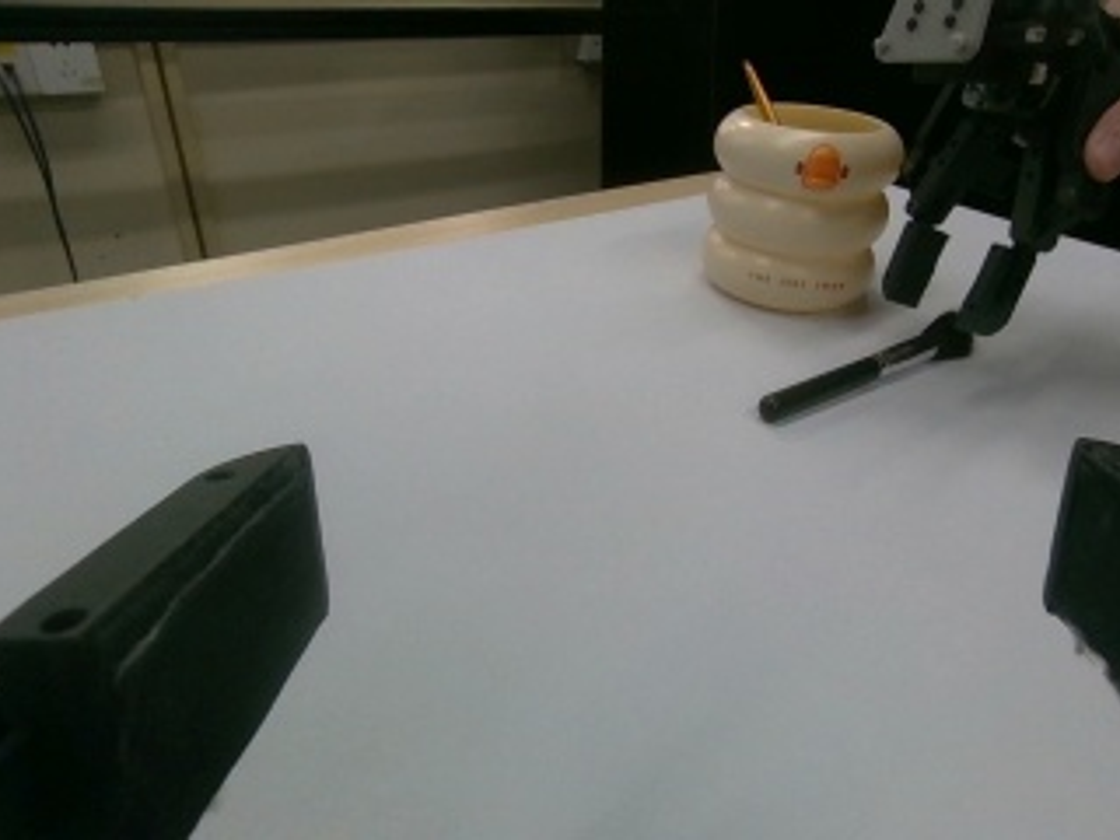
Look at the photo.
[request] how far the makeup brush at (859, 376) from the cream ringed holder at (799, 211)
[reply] 100 mm
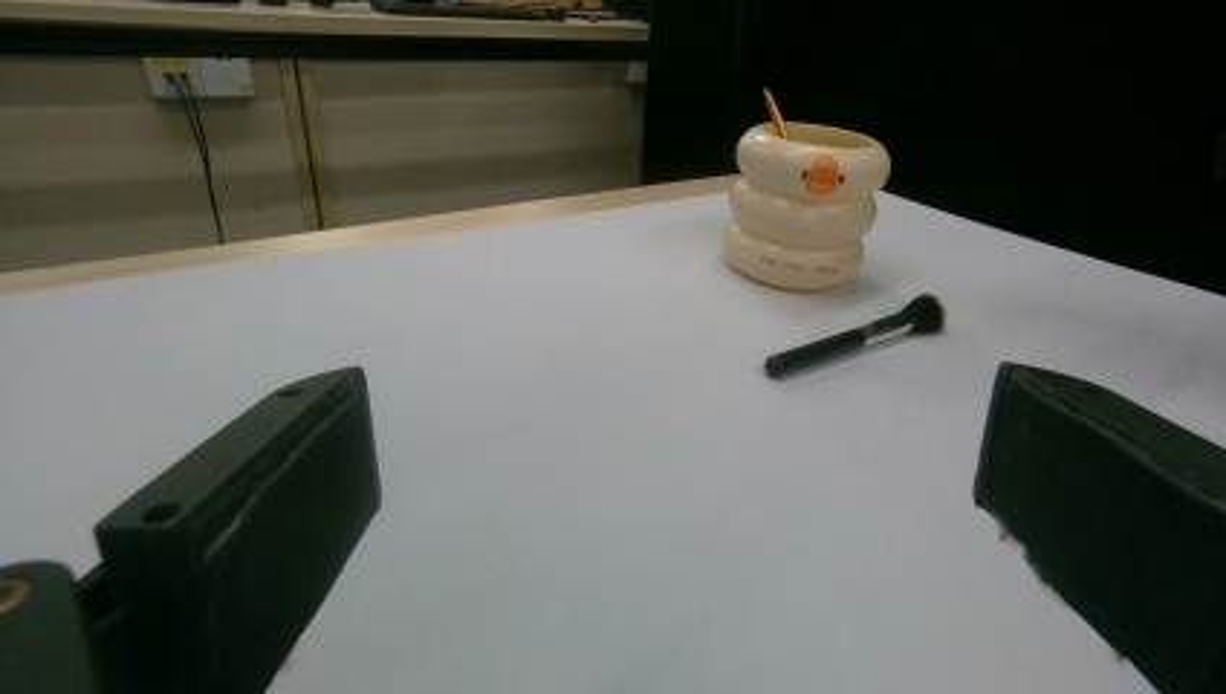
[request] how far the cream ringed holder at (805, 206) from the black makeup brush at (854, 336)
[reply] 96 mm
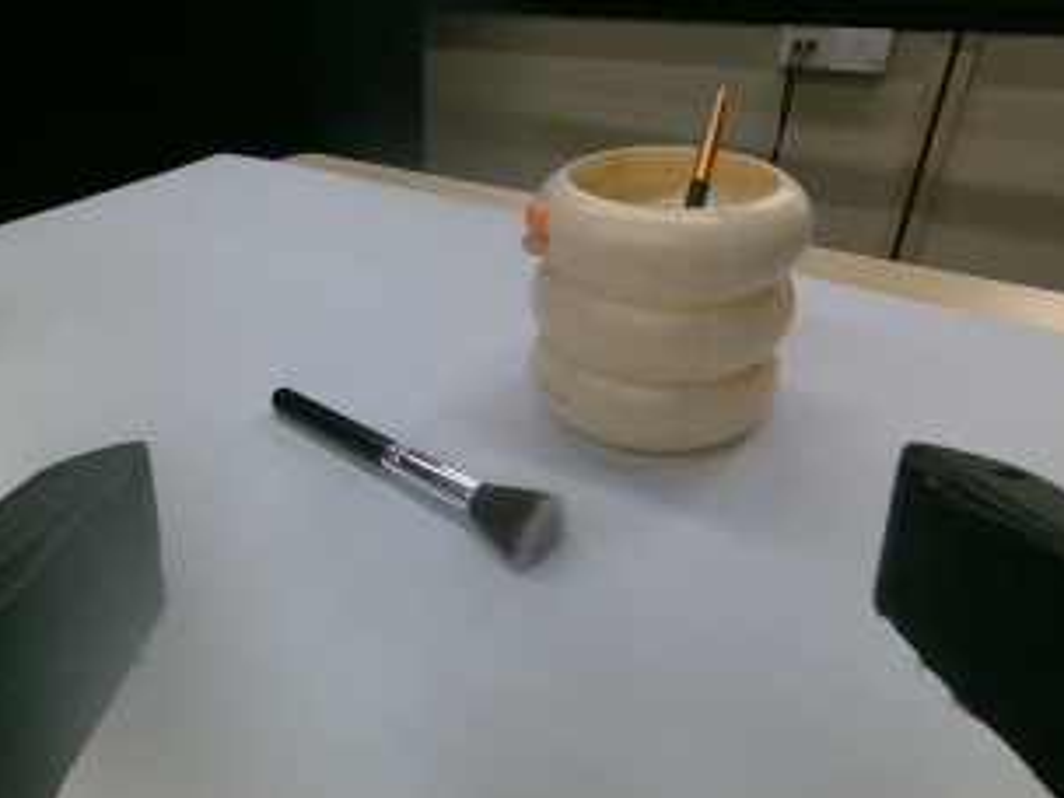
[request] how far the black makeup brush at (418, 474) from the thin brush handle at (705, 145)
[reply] 176 mm
